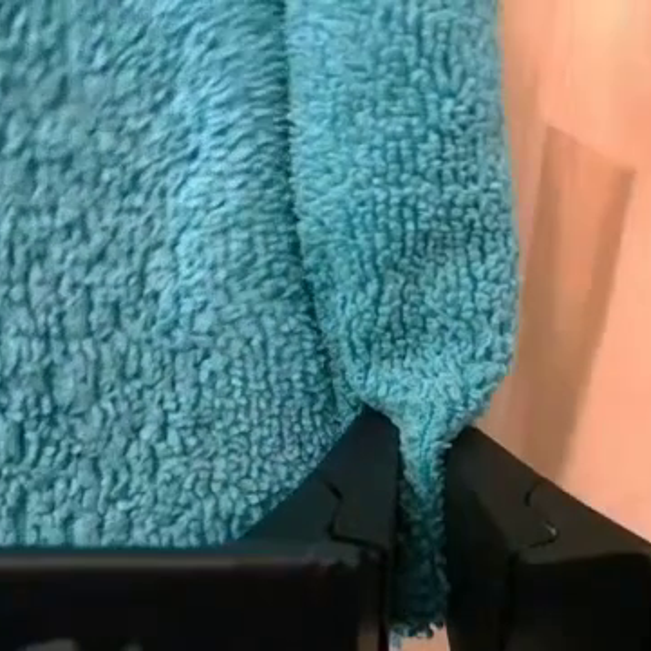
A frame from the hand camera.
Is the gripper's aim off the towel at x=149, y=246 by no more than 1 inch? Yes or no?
no
